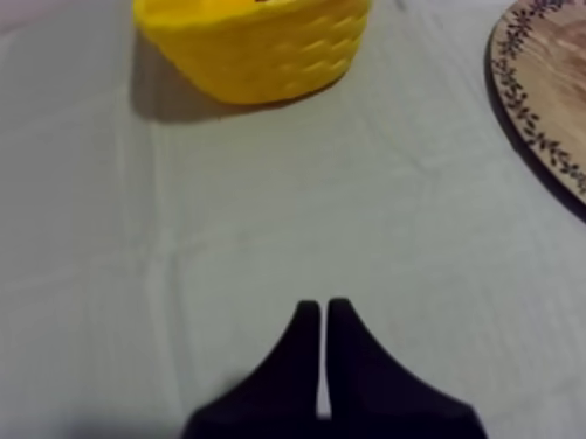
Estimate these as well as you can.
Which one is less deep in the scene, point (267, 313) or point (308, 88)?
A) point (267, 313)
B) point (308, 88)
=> A
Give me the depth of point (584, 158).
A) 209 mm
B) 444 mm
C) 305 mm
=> C
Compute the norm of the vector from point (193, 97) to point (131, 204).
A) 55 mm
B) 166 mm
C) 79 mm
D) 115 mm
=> D
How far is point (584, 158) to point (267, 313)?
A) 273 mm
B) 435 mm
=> A
